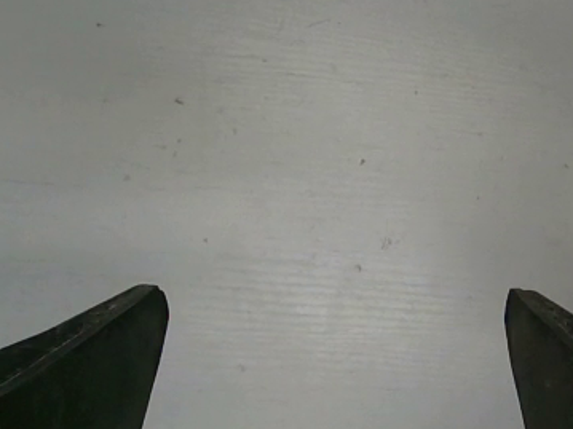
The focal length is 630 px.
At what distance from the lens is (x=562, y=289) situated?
0.351m

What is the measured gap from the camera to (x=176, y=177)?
307mm

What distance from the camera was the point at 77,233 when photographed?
30.3cm

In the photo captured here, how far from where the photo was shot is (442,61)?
0.322 m

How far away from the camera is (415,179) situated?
32.7 centimetres

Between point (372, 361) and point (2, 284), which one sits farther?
point (372, 361)

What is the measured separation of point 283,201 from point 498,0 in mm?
156

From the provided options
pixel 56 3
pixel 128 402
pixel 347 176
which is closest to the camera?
pixel 128 402

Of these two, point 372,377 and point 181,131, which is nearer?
point 181,131

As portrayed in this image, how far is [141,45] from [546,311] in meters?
0.234

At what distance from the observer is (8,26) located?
288 mm

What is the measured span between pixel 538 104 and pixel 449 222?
8.2cm

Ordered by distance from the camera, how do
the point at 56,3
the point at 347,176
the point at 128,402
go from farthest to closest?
the point at 347,176
the point at 56,3
the point at 128,402

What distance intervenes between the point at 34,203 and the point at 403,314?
191 mm

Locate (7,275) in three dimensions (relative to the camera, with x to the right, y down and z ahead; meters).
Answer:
(-0.127, 0.028, 0.300)

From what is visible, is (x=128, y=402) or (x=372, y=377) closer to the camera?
(x=128, y=402)

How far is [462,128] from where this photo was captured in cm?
32.8

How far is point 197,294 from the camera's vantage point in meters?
0.316

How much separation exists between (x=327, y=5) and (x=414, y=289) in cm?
15.3

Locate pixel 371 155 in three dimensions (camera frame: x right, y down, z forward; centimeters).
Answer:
(4.4, -3.0, 32.2)

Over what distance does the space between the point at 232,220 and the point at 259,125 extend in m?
0.049

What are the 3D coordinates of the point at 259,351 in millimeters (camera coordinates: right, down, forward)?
(-13, 71, 325)

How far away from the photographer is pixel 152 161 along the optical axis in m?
0.305
